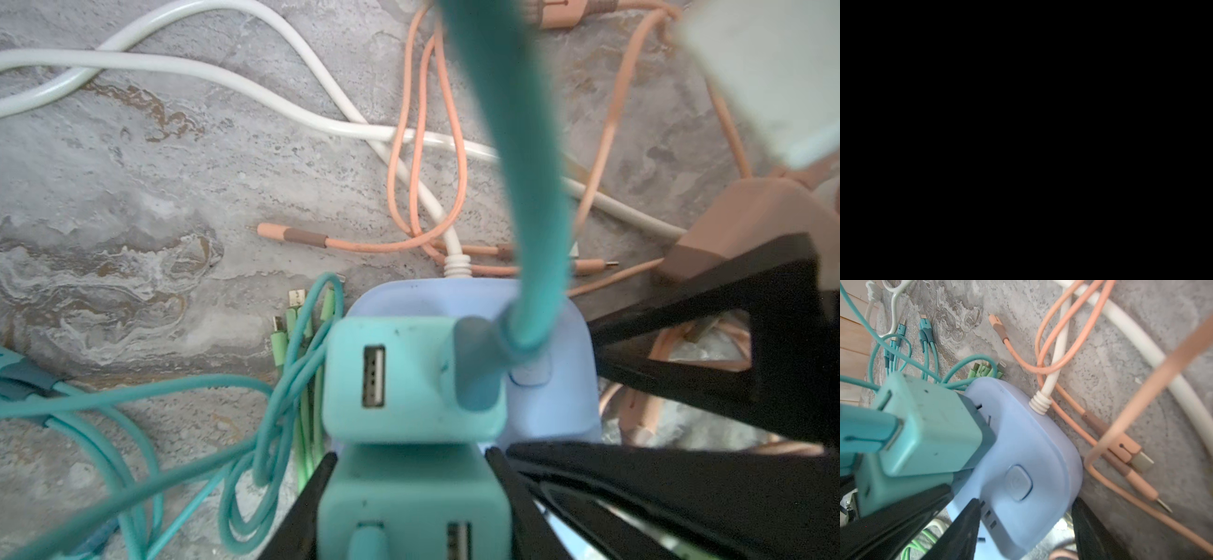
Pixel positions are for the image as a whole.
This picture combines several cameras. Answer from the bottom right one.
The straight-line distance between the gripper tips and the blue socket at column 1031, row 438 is 1.7 inches.
